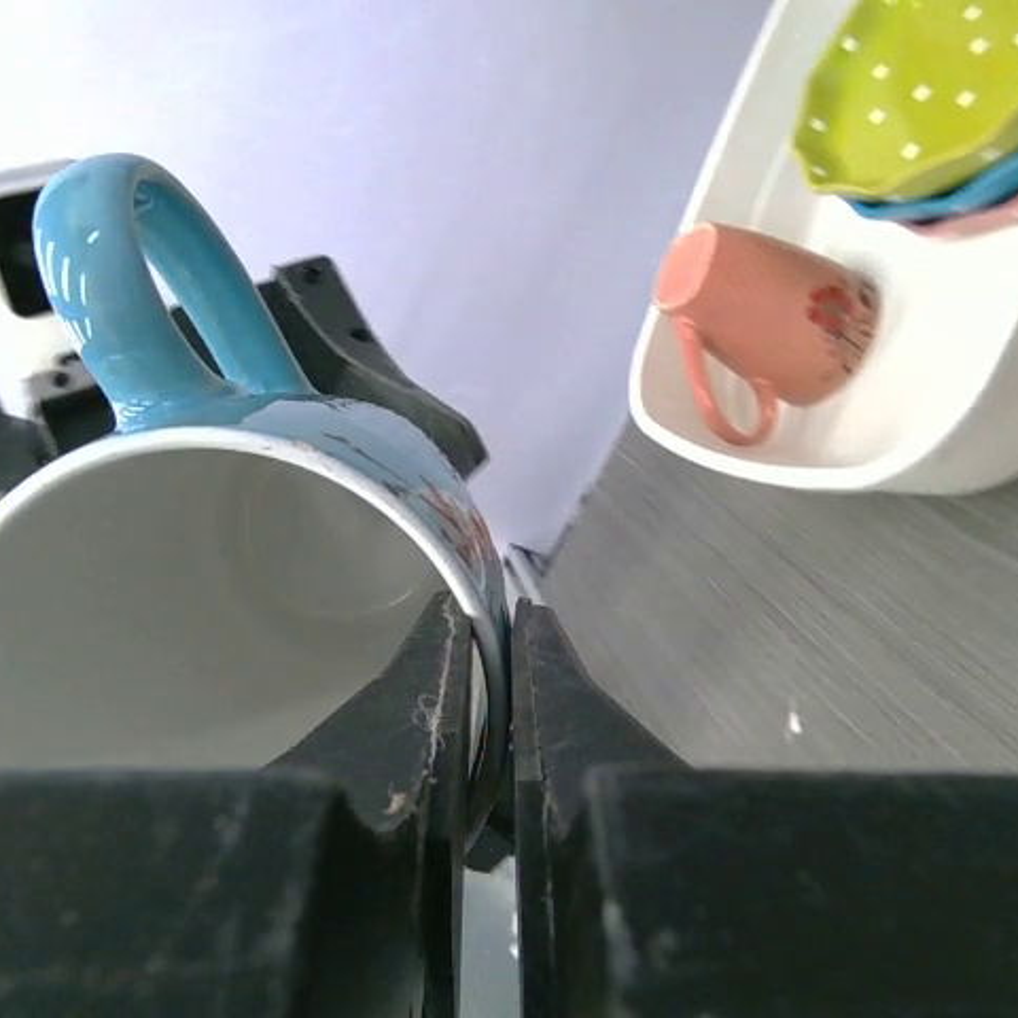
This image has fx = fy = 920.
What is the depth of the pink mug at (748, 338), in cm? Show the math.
True size ~ 11.6 cm
Opposite edges: (653, 297), (847, 382)
Size in the image = sqrt((847 - 653)**2 + (382 - 297)**2) = 212 px
Depth = focal length * true size / size in the image = 920 * 11.6 / 212 = 50.3 cm
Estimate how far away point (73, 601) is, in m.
0.143
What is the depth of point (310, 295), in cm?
31.1
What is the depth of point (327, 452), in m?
0.114
